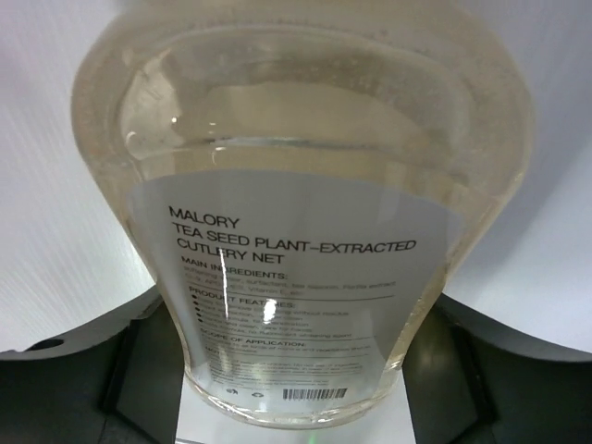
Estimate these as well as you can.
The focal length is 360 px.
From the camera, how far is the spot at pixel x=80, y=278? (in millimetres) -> The depth is 193 millimetres.
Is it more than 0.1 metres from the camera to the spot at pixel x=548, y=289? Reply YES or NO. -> YES
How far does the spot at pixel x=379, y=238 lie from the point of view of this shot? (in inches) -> Maybe 2.8 inches.
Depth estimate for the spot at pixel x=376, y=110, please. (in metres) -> Maybe 0.094 metres.
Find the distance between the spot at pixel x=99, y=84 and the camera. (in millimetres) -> 106 millimetres.
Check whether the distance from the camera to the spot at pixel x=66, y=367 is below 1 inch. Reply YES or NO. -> NO
